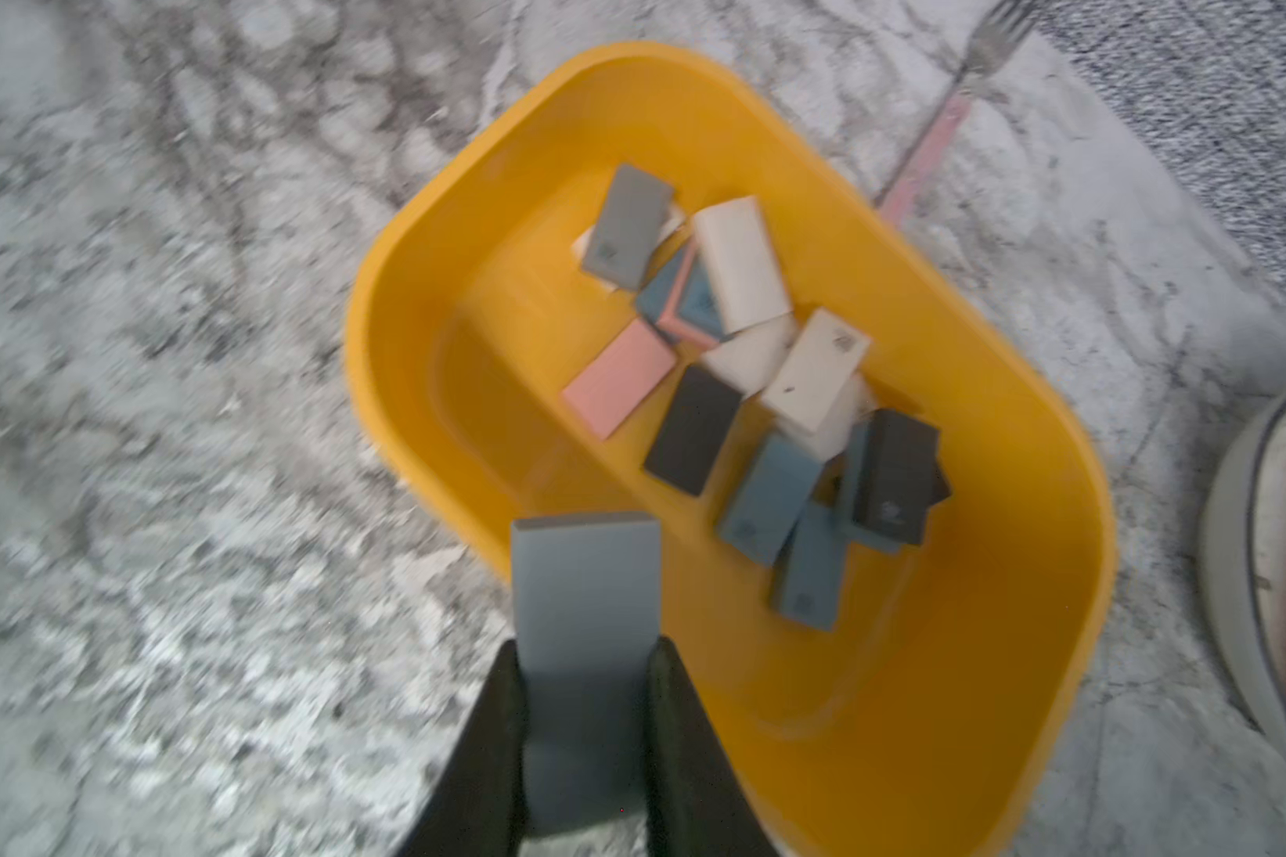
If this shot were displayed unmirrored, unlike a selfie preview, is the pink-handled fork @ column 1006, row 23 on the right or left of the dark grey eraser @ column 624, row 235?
Right
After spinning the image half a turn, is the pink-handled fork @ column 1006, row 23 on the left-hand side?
Yes
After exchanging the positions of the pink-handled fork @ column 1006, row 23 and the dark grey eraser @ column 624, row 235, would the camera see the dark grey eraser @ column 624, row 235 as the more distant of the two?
Yes
